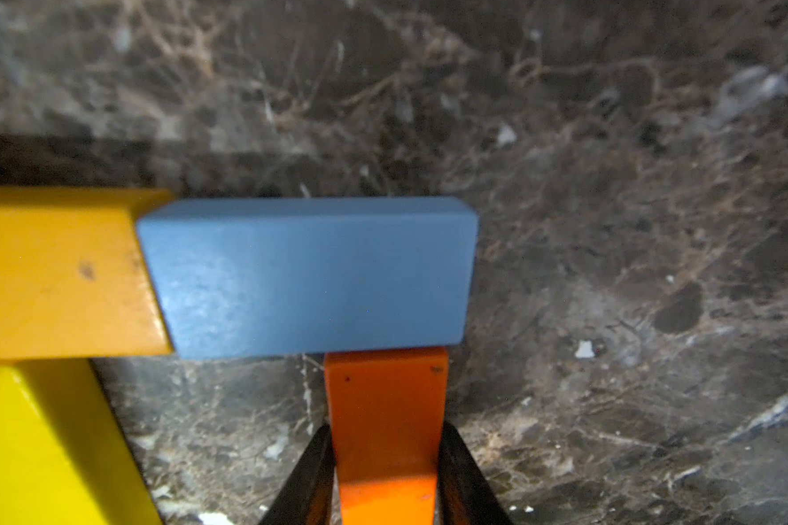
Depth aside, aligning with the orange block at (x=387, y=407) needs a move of 1 millimeter to the right and 22 millimeters up.
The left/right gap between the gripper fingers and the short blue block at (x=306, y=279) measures 15 millimeters to the left.
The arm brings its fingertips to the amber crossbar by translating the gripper 58 millimeters to the left, 63 millimeters up and 17 millimeters back.
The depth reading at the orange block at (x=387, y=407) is 78 millimeters.
